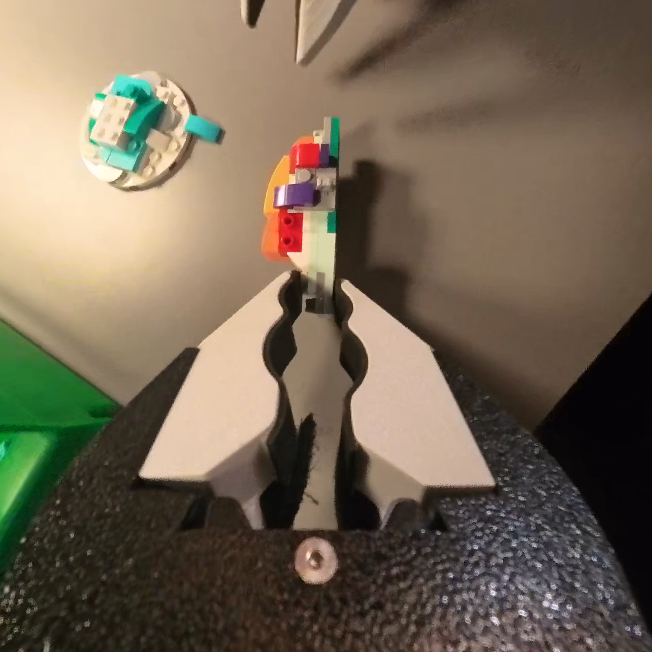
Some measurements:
From where this photo was taken, how far away is the spot at pixel x=587, y=81? Use a full sentence.
The distance between the lens and the spot at pixel x=587, y=81 is 15.2 cm.
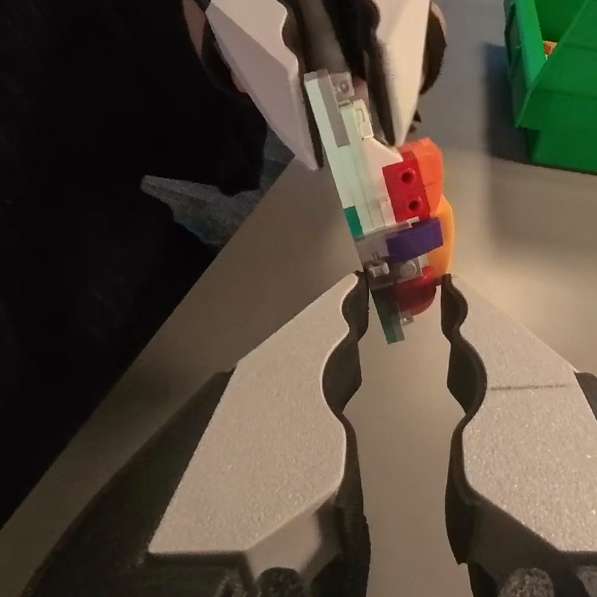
From where this photo was taken, how far away is the spot at pixel x=531, y=108? Use a full sentence.
The distance between the lens and the spot at pixel x=531, y=108 is 26.3 cm.
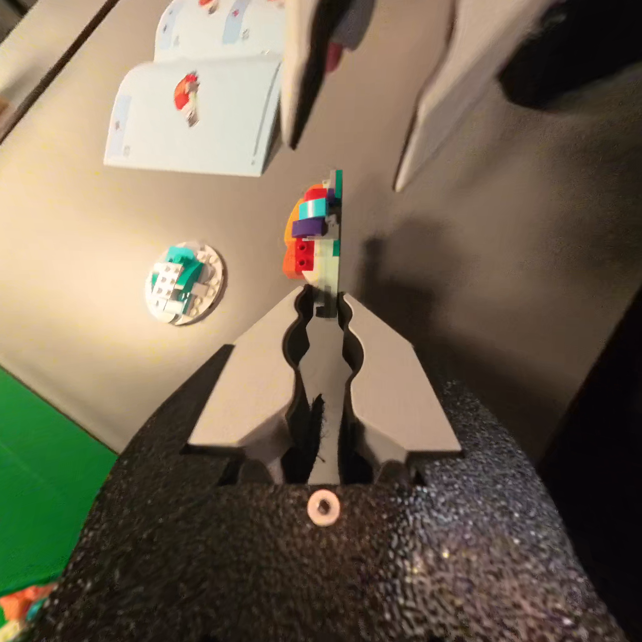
From where this photo was taken, how far away is the spot at pixel x=41, y=483? Use a full sentence.
The distance between the lens and the spot at pixel x=41, y=483 is 12.6 cm.
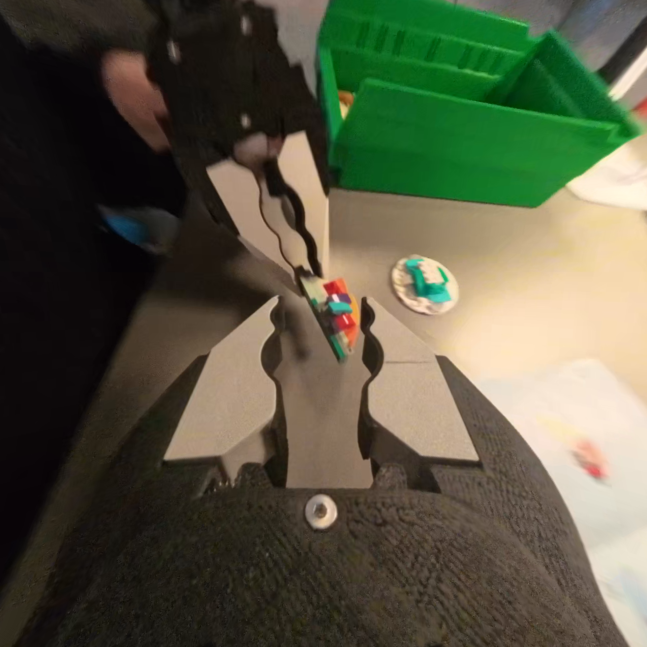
From where this photo was taken, how far away is the worktop near x=490, y=262? Use a full sentence.
The distance between the lens and the worktop near x=490, y=262 is 29.4 cm.
